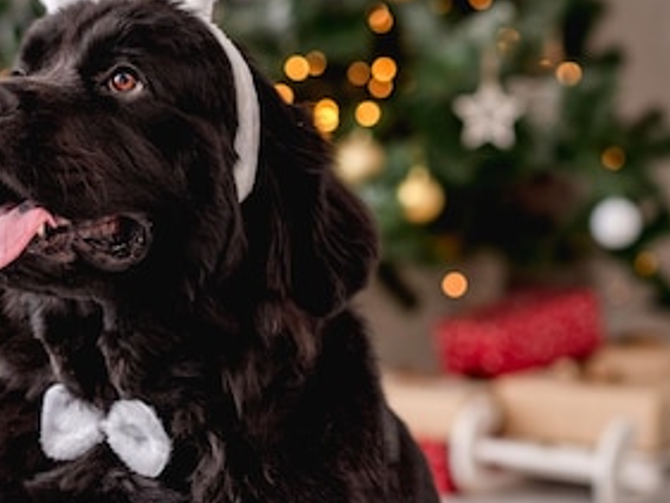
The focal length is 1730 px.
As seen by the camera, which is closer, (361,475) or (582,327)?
(361,475)

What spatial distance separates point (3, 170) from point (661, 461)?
7.49 feet

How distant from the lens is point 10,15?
3.39 meters

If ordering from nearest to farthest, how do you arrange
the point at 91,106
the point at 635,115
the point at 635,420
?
the point at 91,106
the point at 635,420
the point at 635,115

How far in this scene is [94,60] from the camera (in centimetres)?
122

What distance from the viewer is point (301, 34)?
3.29 metres

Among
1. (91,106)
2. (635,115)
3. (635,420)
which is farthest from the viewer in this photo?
(635,115)

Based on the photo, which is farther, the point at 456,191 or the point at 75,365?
the point at 456,191

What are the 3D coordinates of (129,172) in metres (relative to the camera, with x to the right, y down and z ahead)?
(-0.14, -0.05, 1.18)

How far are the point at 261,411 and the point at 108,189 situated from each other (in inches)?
8.1

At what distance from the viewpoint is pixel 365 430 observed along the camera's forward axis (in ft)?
4.19

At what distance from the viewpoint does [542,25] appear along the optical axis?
3362mm

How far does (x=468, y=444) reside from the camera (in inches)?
121

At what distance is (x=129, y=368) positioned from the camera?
124 cm

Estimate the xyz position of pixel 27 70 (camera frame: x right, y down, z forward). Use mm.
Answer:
(-233, -138, 1298)

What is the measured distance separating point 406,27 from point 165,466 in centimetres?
220

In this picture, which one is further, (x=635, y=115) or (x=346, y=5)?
(x=635, y=115)

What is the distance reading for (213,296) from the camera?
1.24m

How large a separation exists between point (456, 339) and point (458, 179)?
12.0 inches

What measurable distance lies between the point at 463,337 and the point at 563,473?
355mm

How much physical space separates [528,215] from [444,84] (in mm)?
459

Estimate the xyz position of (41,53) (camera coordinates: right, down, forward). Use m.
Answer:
(-0.22, -0.15, 1.28)

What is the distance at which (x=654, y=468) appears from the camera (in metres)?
3.00
